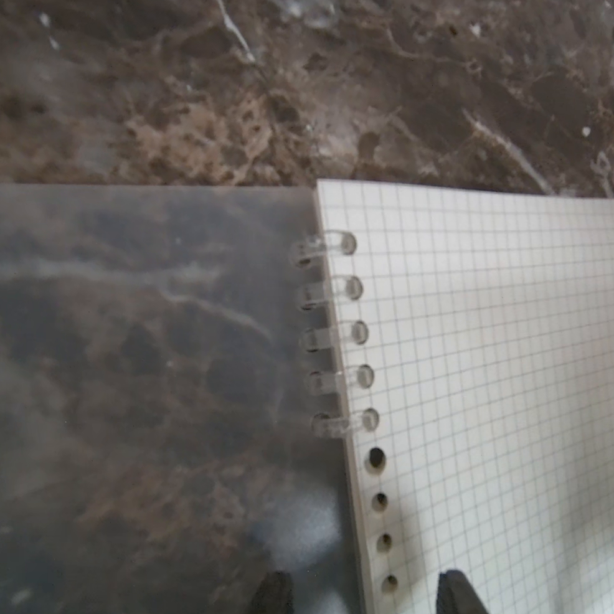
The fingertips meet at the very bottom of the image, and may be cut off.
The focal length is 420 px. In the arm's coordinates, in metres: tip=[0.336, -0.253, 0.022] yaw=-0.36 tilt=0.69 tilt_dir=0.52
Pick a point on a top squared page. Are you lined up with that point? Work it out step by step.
Top squared page: pixel (513, 305)
Where the gripper would land if it went straight down: (340, 571)
Gap right in the image: about 0.056 m
Gap up in the image: about 0.066 m
Image right, in the arm's axes = (cos(yaw), sin(yaw)) = (cos(-0.36), sin(-0.36)) = (0.936, -0.352)
Image up, in the arm's axes = (-sin(yaw), cos(yaw)) = (0.352, 0.936)
Move = gap right * image right + gap up * image up = 0.056 * (0.936, -0.352) + 0.066 * (0.352, 0.936) = (0.076, 0.042) m
Target = tip + move = (0.336, -0.253) + (0.076, 0.042) = (0.412, -0.211) m
Distance to move = sqrt(0.076^2 + 0.042^2) = 0.087 m
Lined up (within 0.02 m)? 0.087 >= 0.02, so no
